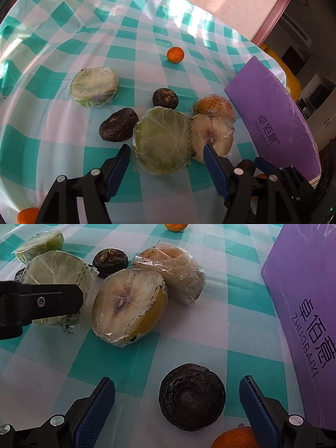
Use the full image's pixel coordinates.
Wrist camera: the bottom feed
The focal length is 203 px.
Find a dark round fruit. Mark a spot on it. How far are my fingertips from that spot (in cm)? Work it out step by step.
Where the fingertips would meet: pixel (180, 384), depth ≈ 12.9 cm
Dark round fruit: pixel (191, 401), depth ≈ 10.7 cm
Ahead = object depth - fingertip depth = 10.7 - 12.9 = -2.2 cm
Right of the fingertips ≈ 0.6 cm
Down from the fingertips ≈ 0.4 cm
Straight-line distance = √(ahead² + right² + down²) = √((-2.2)² + 0.6² + 0.4²) = 2.3 cm
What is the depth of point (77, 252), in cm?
21.7
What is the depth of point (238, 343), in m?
0.169
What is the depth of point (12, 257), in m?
0.198
